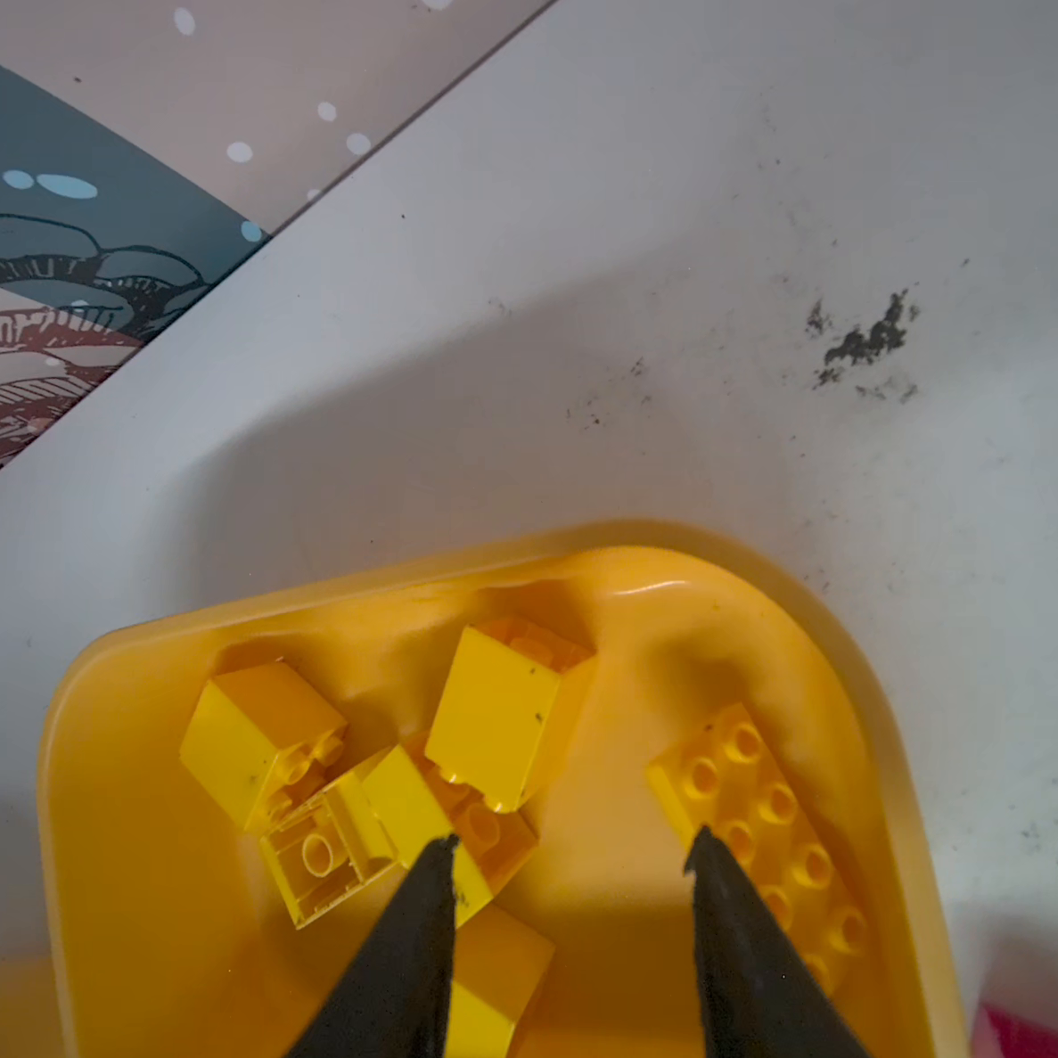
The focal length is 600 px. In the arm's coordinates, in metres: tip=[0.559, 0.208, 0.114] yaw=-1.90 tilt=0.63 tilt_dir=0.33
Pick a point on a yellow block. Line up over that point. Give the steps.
Yellow block: pixel (717, 782)
Going straight down, the gripper lands at: (694, 712)
Gap right in the image ≈ 0.009 m
Gap up in the image ≈ -0.014 m
Image right, in the arm's axes = (cos(yaw), sin(yaw)) = (cos(-1.90), sin(-1.90)) = (-0.323, -0.946)
Image up, in the arm's axes = (-sin(yaw), cos(yaw)) = (0.946, -0.323)
Move = gap right * image right + gap up * image up = 0.009 * (-0.323, -0.946) + (-0.014) * (0.946, -0.323) = (-0.016, -0.004) m
New position = tip + move = (0.559, 0.208) + (-0.016, -0.004) = (0.543, 0.204) m
Distance to move = sqrt((-0.016)^2 + (-0.004)^2) = 0.016 m
Already lined up (within 0.02 m)? 0.016 < 0.02, so yes
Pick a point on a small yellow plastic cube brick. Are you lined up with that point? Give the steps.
Small yellow plastic cube brick: pixel (266, 733)
Going straight down, the gripper lands at: (694, 712)
Gap right in the image ≈ -0.131 m
Gap up in the image ≈ -0.011 m
Image right, in the arm's axes = (cos(yaw), sin(yaw)) = (cos(-1.90), sin(-1.90)) = (-0.323, -0.946)
Image up, in the arm's axes = (-sin(yaw), cos(yaw)) = (0.946, -0.323)
Move = gap right * image right + gap up * image up = -0.131 * (-0.323, -0.946) + (-0.011) * (0.946, -0.323) = (0.032, 0.127) m
New position = tip + move = (0.559, 0.208) + (0.032, 0.127) = (0.591, 0.335) m
Distance to move = sqrt(0.032^2 + 0.127^2) = 0.131 m
Lined up (within 0.02 m)? 0.131 >= 0.02, so no
